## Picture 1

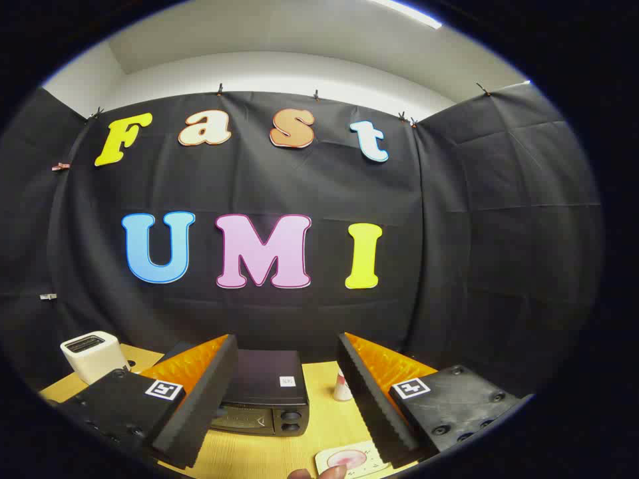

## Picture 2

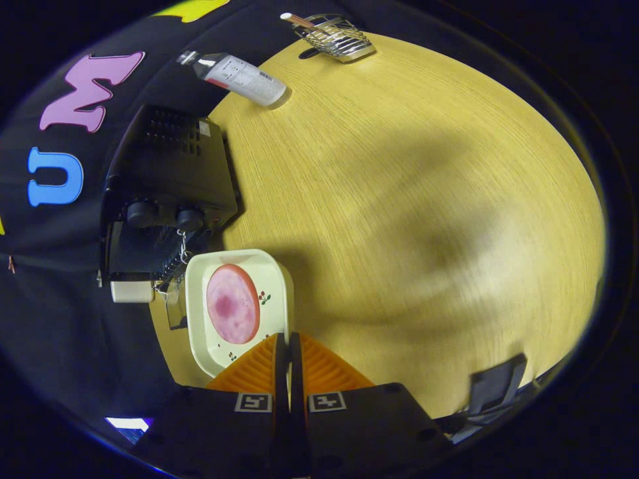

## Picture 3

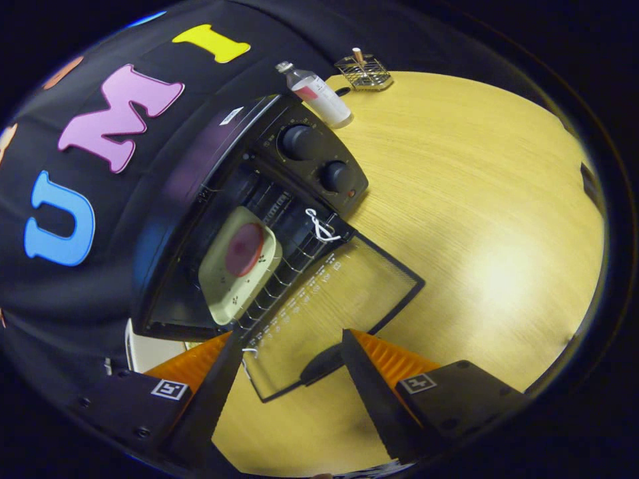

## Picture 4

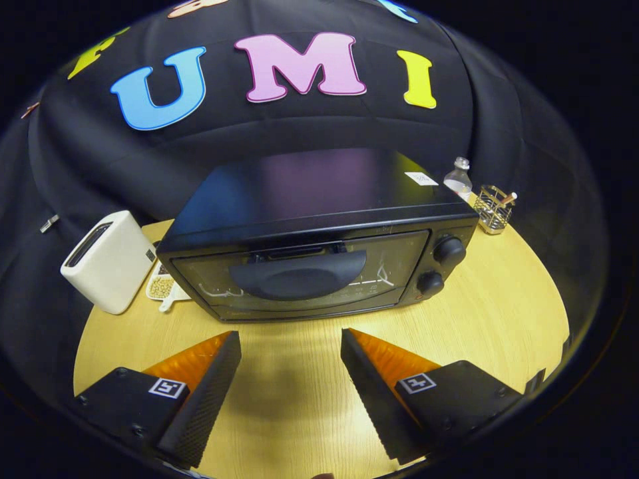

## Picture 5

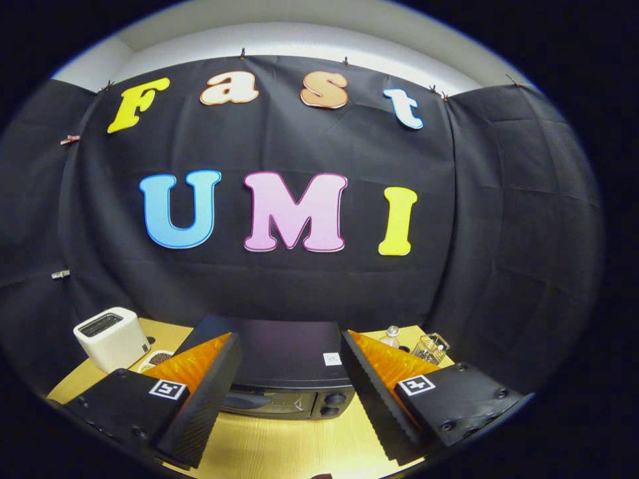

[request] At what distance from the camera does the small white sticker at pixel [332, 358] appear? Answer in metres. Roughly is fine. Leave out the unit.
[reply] 0.32
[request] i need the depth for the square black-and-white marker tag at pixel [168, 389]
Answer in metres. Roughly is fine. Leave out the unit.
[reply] 0.05
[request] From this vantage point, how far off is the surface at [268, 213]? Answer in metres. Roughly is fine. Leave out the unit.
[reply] 0.79
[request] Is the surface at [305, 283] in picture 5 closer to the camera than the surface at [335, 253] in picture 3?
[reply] No.
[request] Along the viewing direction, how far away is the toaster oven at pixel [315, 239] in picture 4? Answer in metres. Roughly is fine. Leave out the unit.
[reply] 0.16
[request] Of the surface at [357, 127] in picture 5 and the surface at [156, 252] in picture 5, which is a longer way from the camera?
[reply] surface at [357, 127] in picture 5
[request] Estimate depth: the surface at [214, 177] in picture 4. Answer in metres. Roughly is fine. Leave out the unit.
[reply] 0.27
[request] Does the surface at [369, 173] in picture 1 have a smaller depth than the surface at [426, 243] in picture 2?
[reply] No.
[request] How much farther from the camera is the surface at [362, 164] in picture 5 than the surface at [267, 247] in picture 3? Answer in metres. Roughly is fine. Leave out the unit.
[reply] 0.59
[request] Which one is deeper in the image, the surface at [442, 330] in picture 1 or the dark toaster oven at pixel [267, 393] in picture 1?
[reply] surface at [442, 330] in picture 1
